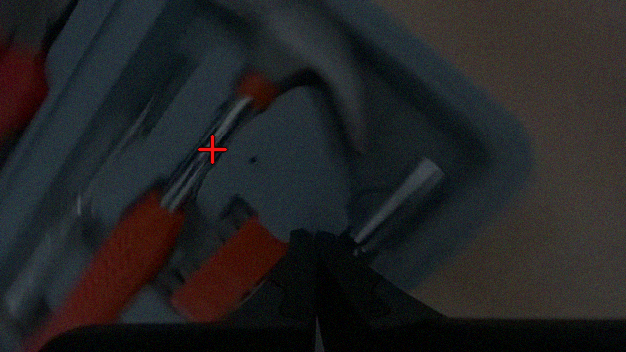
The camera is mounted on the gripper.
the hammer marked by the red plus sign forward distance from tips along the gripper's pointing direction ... 1 inch.
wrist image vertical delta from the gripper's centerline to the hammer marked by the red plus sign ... Up 1 inch.
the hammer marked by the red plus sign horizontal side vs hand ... Left.
